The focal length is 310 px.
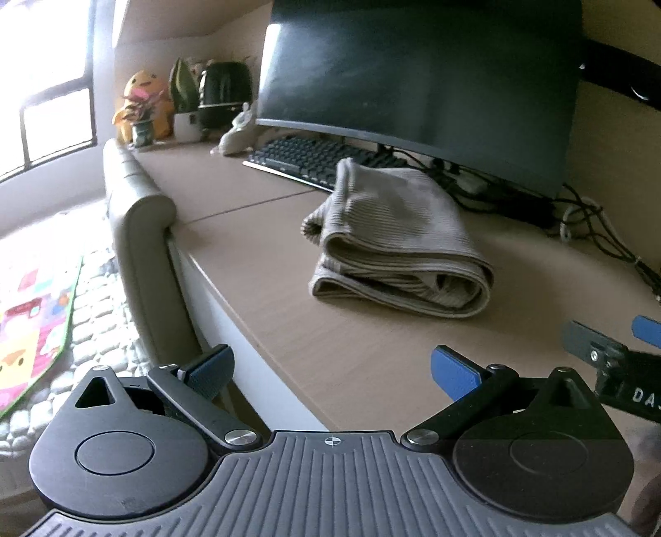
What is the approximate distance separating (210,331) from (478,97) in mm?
470

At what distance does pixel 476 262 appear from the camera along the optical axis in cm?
23.6

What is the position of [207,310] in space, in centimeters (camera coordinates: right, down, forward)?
(-13.7, 3.7, 33.1)

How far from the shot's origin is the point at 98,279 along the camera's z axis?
72.5 cm

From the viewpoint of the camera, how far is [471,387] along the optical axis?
0.101 m

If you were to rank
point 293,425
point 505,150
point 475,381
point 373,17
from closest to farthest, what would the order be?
point 475,381 → point 293,425 → point 505,150 → point 373,17

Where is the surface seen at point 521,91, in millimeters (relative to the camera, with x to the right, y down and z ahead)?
(249, -242, 302)

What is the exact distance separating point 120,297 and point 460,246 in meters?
0.775

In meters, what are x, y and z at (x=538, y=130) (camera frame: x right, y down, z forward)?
(0.266, -0.187, 0.305)

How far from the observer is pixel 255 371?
25.8 cm

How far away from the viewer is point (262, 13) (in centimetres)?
78.0

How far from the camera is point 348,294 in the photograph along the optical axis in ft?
0.904

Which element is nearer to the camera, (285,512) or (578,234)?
(285,512)

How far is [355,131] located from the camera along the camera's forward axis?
0.533m

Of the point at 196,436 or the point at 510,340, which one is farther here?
the point at 510,340

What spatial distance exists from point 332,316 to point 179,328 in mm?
327

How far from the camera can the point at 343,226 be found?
0.750ft

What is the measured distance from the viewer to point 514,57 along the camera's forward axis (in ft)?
0.941

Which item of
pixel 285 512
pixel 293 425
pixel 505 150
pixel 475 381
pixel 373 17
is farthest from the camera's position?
pixel 373 17

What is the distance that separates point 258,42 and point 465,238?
1.034 metres

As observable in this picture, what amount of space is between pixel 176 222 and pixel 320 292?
0.258m

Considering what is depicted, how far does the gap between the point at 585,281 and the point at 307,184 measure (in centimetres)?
46.0
